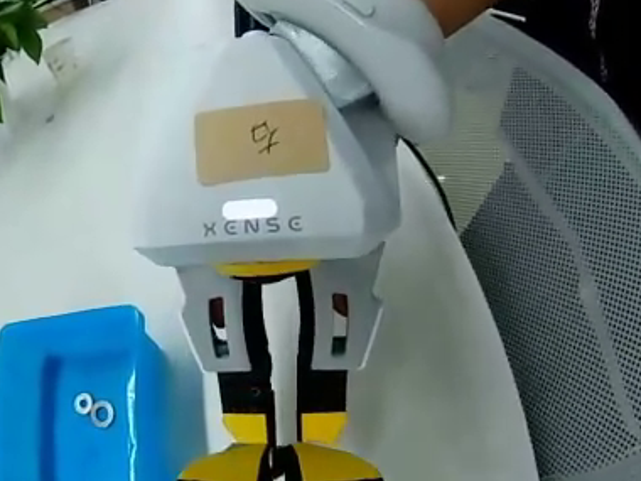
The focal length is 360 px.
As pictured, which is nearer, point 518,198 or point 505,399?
point 505,399

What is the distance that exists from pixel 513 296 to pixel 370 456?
19.1 centimetres

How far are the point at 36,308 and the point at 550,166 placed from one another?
467mm

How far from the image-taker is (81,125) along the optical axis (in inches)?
15.98

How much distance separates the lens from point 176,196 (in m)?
0.065

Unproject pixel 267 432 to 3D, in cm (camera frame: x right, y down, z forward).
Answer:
(-2.3, 8.9, 14.7)

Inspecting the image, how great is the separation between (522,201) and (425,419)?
0.212 meters

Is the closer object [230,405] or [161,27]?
[230,405]

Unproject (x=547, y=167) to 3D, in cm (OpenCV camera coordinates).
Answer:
(20.1, -6.9, 26.5)

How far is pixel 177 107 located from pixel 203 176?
0.056 feet

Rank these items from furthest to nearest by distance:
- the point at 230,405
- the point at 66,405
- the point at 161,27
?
the point at 161,27, the point at 66,405, the point at 230,405

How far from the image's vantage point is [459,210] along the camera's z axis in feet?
1.173

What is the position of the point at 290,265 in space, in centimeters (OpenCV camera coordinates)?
(-0.7, 0.6, 7.9)

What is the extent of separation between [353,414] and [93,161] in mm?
384

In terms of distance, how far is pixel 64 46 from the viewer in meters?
0.475

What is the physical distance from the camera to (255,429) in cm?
14.6

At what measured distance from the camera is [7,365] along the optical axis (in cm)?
16.0

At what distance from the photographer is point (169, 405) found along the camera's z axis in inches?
7.84

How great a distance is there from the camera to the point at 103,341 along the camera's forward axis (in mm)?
199

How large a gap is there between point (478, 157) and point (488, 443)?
26.3cm

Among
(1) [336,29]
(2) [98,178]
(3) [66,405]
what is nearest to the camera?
(1) [336,29]

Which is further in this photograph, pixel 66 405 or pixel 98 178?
pixel 98 178

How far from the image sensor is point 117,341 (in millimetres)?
200
